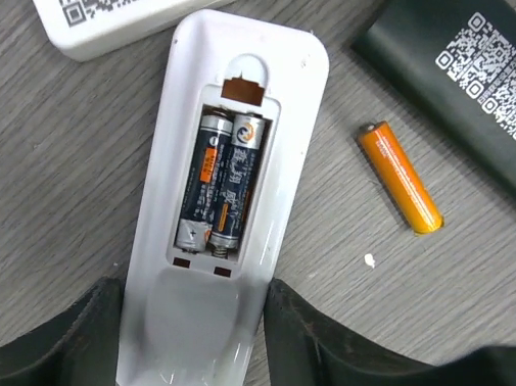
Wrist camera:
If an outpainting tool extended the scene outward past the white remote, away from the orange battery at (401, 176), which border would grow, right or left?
left
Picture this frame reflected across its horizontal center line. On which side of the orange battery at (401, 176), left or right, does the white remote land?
left
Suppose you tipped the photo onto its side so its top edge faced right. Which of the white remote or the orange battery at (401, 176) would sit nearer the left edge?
the orange battery
